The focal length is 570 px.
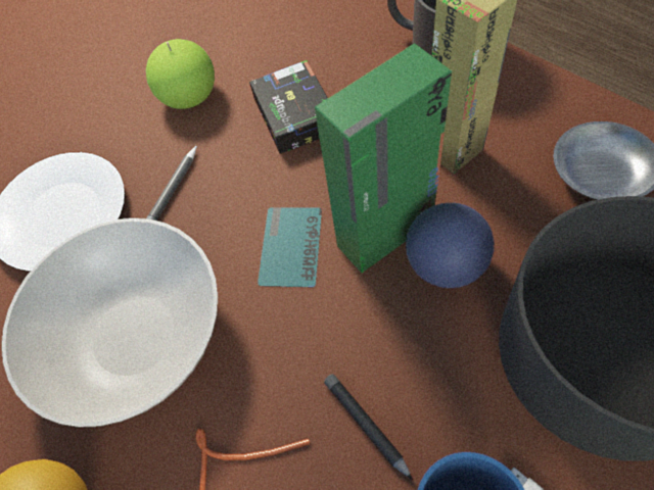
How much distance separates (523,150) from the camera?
1.860ft

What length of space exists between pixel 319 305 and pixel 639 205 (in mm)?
261

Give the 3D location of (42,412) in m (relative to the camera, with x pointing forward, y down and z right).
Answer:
(0.421, 0.129, -0.218)

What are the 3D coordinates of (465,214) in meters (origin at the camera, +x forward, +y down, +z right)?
(0.457, -0.024, 0.110)

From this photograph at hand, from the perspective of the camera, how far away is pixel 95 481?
447mm

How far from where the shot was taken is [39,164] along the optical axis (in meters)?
0.602

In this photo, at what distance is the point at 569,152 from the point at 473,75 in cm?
15.8

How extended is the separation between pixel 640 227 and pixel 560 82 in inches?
8.82

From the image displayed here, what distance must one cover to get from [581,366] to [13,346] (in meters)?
0.461

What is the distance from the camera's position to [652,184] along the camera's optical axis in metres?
0.511

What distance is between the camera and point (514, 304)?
40.5 centimetres

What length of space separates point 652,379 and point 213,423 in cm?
34.5

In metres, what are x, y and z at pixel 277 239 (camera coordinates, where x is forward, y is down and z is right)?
(0.542, -0.005, -0.048)

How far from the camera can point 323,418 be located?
0.456m

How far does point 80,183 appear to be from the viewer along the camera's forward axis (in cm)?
59.7

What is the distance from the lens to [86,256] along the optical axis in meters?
0.513

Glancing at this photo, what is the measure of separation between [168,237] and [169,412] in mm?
153

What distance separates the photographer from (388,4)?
0.629 metres
